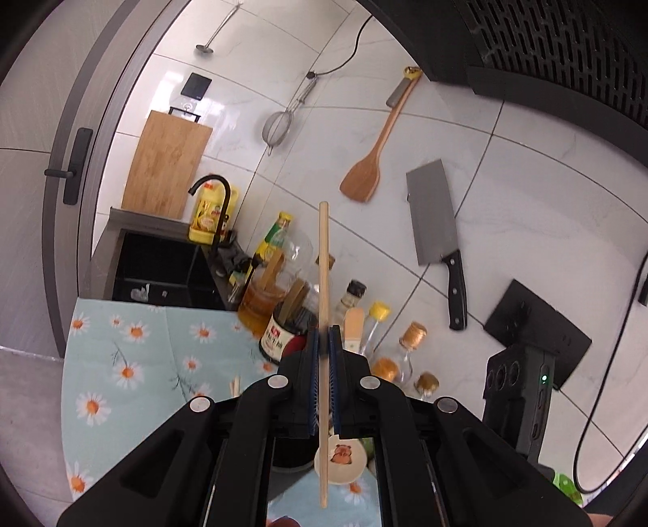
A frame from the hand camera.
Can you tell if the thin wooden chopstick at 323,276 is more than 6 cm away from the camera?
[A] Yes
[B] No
A
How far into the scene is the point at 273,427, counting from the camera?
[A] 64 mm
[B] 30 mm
A
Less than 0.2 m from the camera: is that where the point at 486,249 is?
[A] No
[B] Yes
A
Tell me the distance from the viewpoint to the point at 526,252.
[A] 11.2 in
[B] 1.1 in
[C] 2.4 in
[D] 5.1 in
A
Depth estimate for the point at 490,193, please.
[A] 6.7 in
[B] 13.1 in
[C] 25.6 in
B
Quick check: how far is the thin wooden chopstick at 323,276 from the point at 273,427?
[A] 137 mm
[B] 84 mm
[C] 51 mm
B
